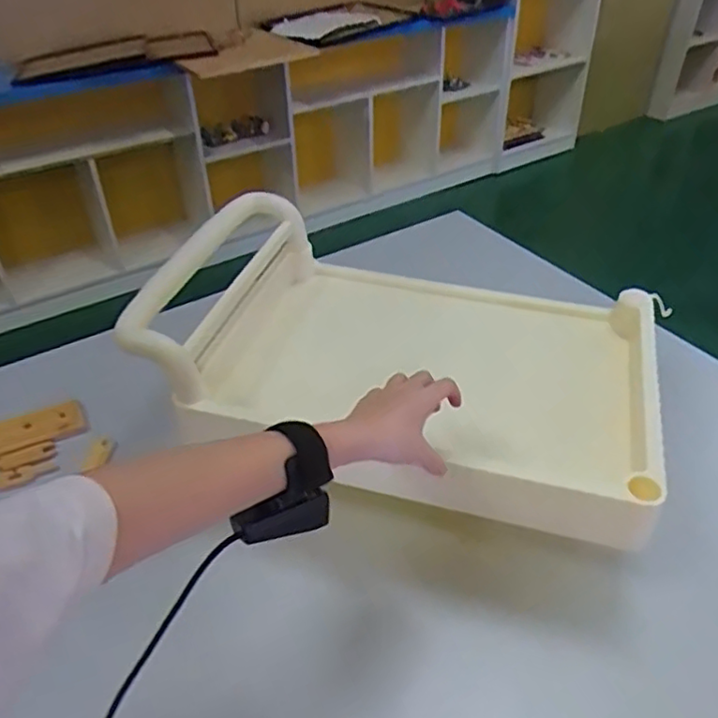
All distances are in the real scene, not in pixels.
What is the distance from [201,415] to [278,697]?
0.875 ft

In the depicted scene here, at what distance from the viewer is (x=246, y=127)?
241.2 cm

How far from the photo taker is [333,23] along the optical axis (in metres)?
2.152

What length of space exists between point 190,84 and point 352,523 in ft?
6.198

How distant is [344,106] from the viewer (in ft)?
8.669

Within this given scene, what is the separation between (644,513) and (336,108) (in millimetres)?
2377

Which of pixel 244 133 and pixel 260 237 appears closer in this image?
pixel 260 237

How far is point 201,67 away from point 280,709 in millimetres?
1979

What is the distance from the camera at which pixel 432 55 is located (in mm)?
2643

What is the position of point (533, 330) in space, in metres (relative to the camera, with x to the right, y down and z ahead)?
(0.222, -0.036, 0.808)

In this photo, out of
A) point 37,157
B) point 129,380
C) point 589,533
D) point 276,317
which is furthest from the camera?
point 37,157

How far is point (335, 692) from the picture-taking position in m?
0.559

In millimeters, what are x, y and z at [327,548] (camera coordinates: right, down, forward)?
(-33, 202, 676)

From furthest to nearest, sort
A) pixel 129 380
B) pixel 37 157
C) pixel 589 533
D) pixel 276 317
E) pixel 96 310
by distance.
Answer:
pixel 96 310 → pixel 37 157 → pixel 129 380 → pixel 276 317 → pixel 589 533

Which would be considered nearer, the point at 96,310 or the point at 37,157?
the point at 37,157

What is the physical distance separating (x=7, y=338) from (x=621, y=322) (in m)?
2.230

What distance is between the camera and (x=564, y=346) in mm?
784

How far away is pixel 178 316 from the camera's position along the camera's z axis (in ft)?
3.442

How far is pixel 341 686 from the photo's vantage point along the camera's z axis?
56.1cm

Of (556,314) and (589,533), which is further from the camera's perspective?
(556,314)

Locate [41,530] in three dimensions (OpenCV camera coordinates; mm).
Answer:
(-153, 82, 306)

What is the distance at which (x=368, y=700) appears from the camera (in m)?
0.563

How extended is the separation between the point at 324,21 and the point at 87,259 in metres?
1.256
